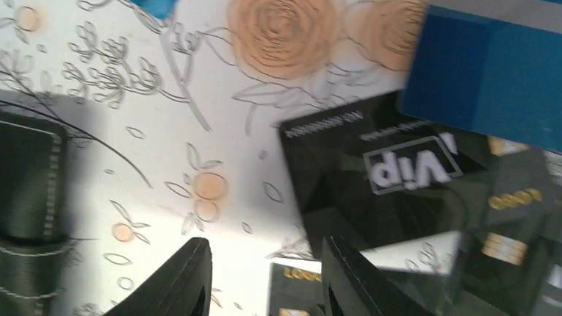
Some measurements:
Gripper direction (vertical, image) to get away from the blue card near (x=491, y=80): down.
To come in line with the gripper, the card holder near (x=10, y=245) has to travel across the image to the right.
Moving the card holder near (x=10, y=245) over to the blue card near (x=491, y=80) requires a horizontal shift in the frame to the right.
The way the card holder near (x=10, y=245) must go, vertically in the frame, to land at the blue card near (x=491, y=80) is up.
